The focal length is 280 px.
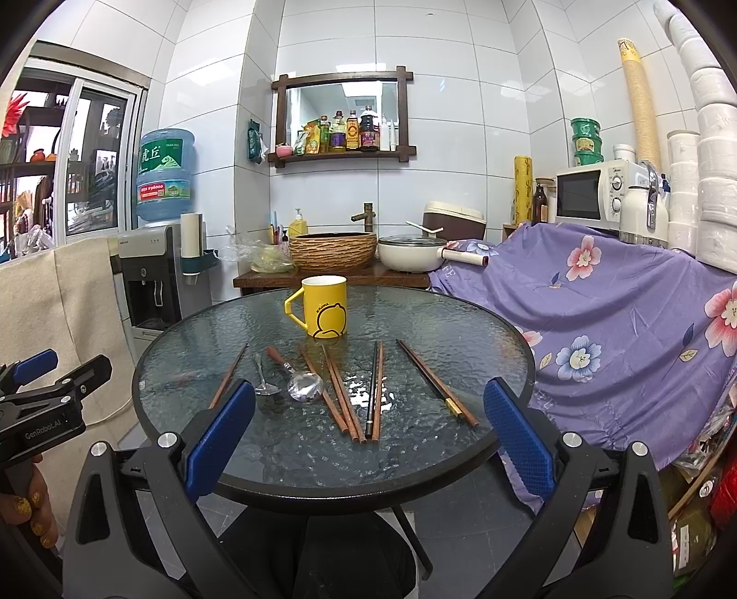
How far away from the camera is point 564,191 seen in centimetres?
93.7

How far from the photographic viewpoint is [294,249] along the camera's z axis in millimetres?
1137

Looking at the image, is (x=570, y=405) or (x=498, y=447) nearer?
(x=498, y=447)

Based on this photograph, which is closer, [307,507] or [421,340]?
[307,507]

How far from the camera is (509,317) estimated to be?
32.88 inches

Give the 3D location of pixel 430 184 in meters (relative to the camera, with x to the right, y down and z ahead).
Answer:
(0.334, -0.599, 1.397)

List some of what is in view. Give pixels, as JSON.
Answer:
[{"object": "pebbled grey-green glass table", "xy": [461, 332]}]

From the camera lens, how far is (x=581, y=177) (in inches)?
31.21

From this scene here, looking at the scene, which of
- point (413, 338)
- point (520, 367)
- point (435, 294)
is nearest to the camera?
point (520, 367)

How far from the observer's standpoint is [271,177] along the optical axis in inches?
55.96

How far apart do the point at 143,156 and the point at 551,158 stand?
1.881 metres

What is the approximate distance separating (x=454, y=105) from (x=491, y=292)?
1.103 meters

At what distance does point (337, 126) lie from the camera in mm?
1264

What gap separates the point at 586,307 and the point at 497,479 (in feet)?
2.332

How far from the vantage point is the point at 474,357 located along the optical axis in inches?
17.46

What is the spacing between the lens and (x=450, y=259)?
103.5 centimetres

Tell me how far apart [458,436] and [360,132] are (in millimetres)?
1383

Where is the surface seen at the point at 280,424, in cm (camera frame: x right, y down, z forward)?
(-10.1, 14.7, 29.5)
